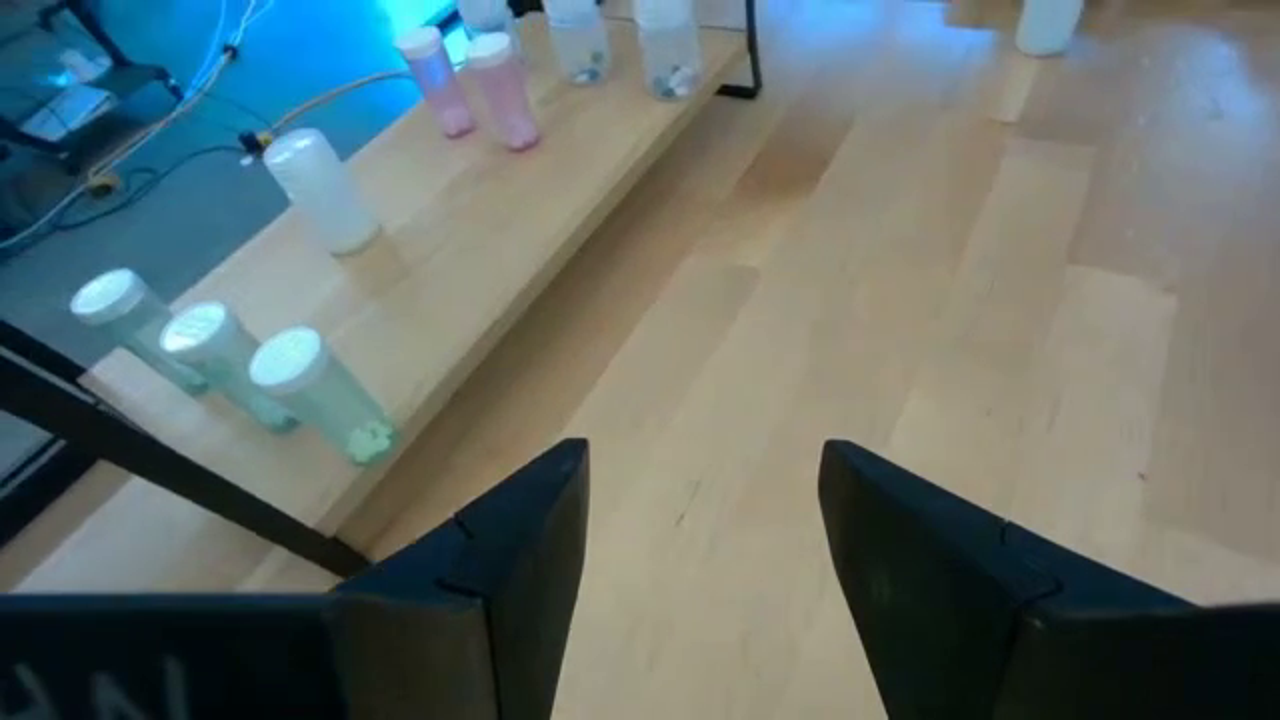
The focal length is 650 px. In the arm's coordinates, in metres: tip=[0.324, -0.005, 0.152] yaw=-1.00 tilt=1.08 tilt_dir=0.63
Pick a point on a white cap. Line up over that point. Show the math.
White cap: pixel (113, 293)
Spot straight below the gripper: (732, 717)
Error right in the picture ≈ -0.251 m
Error up in the picture ≈ 0.149 m
Picture right, in the arm's axes = (cos(yaw), sin(yaw)) = (cos(-1.00), sin(-1.00)) = (0.540, -0.841)
Picture up, in the arm's axes = (-sin(yaw), cos(yaw)) = (0.841, 0.540)
Move = error right × picture right + error up × picture up = -0.251 × (0.540, -0.841) + 0.149 × (0.841, 0.540) = (-0.010, 0.292) m
New position = tip + move = (0.324, -0.005) + (-0.010, 0.292) = (0.314, 0.287) m
Length of the move = √((-0.010)² + 0.292²) = 0.292 m
Lined up before moving (within 0.02 m)? 0.292 ≥ 0.02, so no
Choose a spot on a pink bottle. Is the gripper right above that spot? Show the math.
Pink bottle: pixel (495, 67)
Spot straight below the gripper: (732, 717)
Error right in the picture ≈ -0.099 m
Error up in the picture ≈ 0.297 m
Picture right, in the arm's axes = (cos(yaw), sin(yaw)) = (cos(-1.00), sin(-1.00)) = (0.540, -0.841)
Picture up, in the arm's axes = (-sin(yaw), cos(yaw)) = (0.841, 0.540)
Move = error right × picture right + error up × picture up = -0.099 × (0.540, -0.841) + 0.297 × (0.841, 0.540) = (0.196, 0.244) m
New position = tip + move = (0.324, -0.005) + (0.196, 0.244) = (0.520, 0.239) m
Length of the move = √(0.196² + 0.244²) = 0.313 m
Lined up (within 0.02 m)? 0.313 ≥ 0.02, so no
